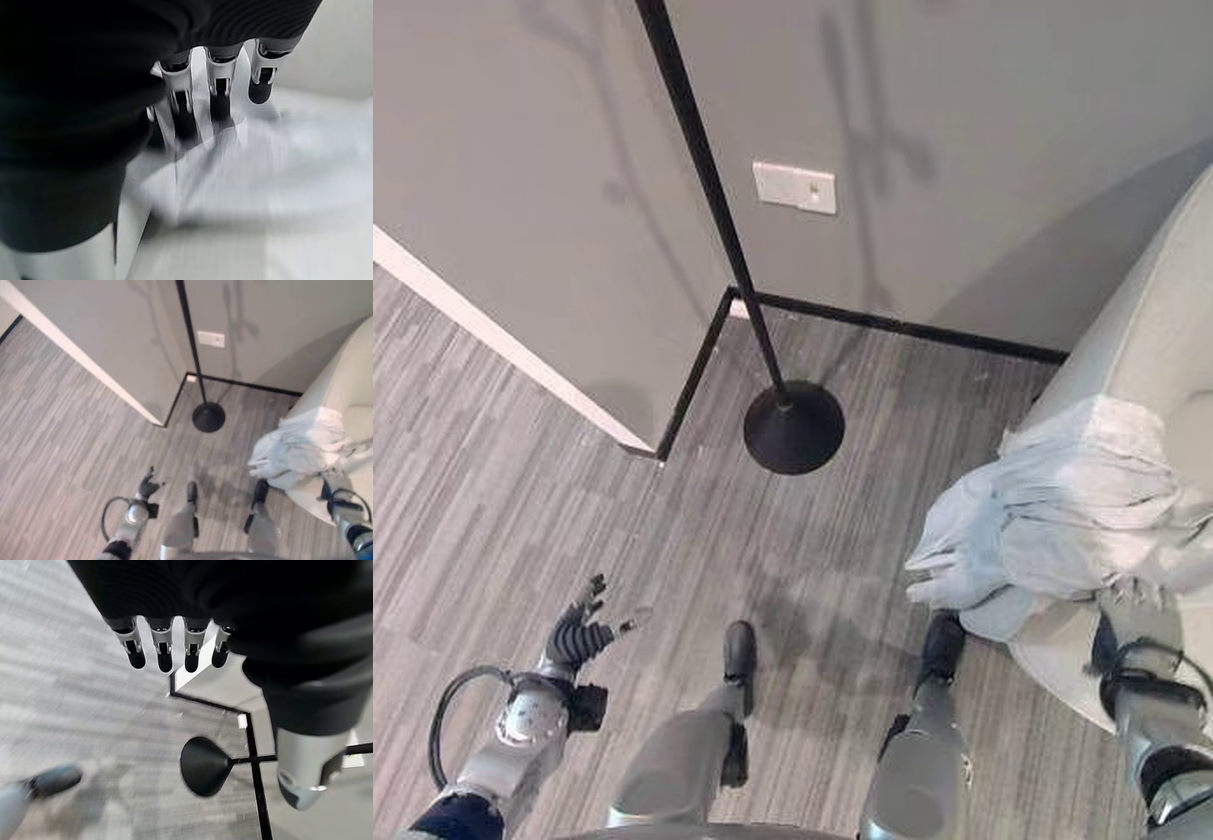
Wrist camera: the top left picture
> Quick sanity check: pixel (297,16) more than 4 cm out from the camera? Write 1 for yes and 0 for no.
1
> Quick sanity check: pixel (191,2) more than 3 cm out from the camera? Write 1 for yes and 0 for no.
1
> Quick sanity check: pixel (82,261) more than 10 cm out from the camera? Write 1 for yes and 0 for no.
0
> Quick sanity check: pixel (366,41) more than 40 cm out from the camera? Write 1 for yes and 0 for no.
1
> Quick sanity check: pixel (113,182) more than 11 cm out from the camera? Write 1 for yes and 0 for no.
0
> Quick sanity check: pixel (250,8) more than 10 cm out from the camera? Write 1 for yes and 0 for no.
0
